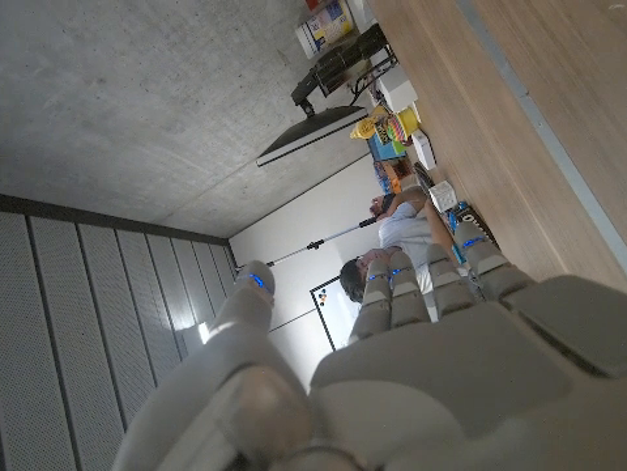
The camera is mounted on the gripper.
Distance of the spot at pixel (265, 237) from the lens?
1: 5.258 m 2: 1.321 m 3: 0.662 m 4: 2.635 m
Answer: 4
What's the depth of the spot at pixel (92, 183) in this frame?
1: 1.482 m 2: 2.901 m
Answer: 1
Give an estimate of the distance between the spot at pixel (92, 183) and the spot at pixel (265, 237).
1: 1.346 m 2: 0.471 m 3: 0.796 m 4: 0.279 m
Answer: 1
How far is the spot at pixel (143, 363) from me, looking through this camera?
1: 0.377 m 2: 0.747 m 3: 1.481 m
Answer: 3
